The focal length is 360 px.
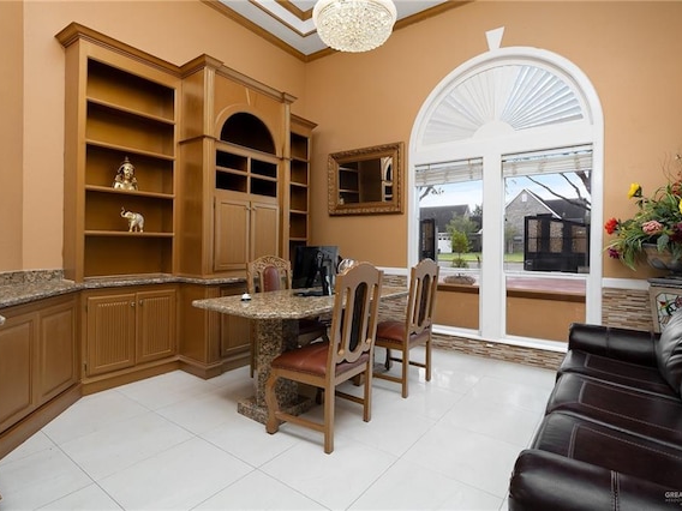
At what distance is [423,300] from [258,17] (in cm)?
388

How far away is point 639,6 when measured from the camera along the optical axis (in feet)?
10.1

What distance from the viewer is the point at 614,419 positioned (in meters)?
1.51

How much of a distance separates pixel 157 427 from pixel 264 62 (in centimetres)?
431

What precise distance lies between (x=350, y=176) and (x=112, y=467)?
3.86m

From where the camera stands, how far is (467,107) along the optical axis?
3.96m

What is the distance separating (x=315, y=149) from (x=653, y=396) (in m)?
4.52

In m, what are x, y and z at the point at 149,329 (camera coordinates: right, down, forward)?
(-1.71, 0.66, 3.28)

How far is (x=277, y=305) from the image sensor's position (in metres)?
2.40

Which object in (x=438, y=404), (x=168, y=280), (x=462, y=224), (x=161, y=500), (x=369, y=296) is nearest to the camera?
(x=161, y=500)

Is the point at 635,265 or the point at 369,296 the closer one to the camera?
the point at 369,296

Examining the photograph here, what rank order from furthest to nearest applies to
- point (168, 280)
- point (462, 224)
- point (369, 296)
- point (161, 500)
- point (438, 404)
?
point (462, 224), point (168, 280), point (438, 404), point (369, 296), point (161, 500)

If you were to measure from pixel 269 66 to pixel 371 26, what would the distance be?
103 inches

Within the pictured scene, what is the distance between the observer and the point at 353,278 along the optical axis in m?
2.07

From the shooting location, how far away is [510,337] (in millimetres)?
3828

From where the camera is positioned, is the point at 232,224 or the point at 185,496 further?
the point at 232,224

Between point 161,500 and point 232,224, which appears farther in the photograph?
point 232,224

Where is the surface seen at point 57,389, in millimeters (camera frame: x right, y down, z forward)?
(-1974, 932, 2574)

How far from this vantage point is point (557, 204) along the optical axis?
11.7ft

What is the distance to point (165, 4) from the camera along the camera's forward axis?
3639 mm

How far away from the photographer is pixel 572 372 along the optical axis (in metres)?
2.02

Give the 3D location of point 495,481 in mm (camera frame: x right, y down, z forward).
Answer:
(780, 1142, 1813)

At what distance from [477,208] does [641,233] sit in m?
1.54
